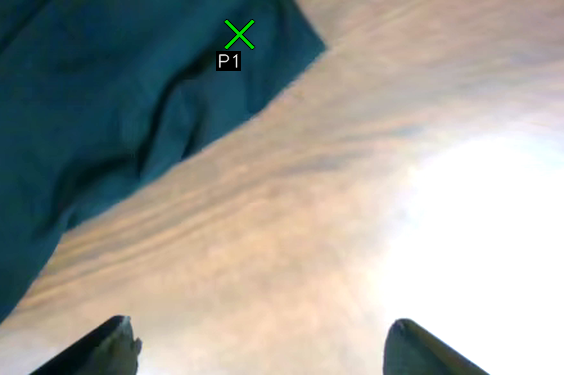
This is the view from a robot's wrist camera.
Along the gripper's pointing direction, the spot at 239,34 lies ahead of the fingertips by 207 mm.
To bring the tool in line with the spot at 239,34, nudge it left.
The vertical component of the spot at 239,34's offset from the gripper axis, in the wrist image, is 49 mm up.
